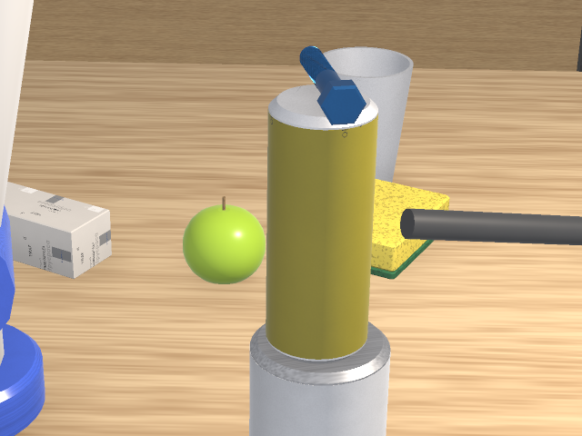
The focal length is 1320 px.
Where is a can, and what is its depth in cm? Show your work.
Position in the image: (318, 227)
Edge pixels: (267, 221), (372, 226)
Span in pixels = √((372 - 267)² + (226 - 221)²) = 105 px
Real span ≈ 5.2 cm
Distance from the camera = focal length × real span / span in pixels = 1320 × 5.2 / 105 = 65.4 cm
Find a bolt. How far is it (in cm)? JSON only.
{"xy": [333, 90], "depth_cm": 59.4}
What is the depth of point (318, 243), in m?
0.635
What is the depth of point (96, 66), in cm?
141.6
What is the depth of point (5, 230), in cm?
78.8
